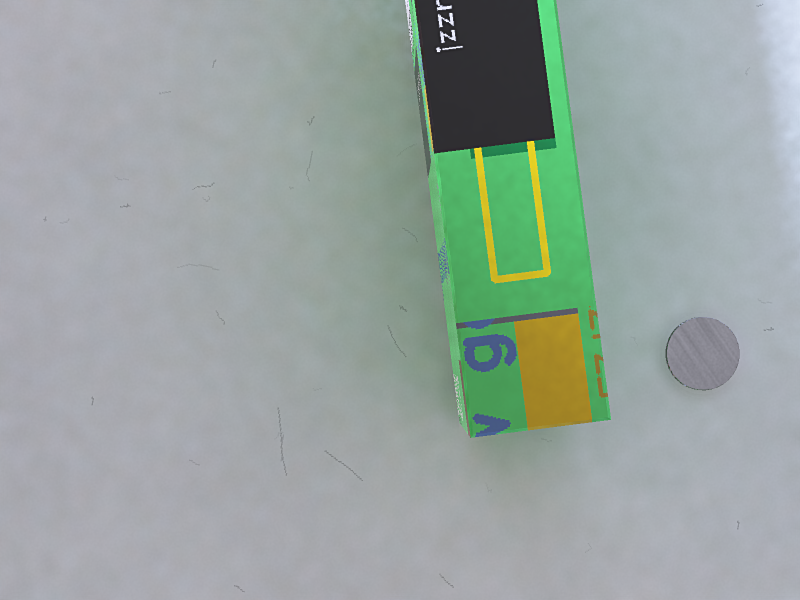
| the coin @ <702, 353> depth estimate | 51.6 cm |
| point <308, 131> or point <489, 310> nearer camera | Point <489, 310> |
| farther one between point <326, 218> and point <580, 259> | Point <326, 218> |
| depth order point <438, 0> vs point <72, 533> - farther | Point <72, 533> |
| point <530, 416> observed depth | 43.4 cm |
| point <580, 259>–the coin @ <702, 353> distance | 9.7 cm |
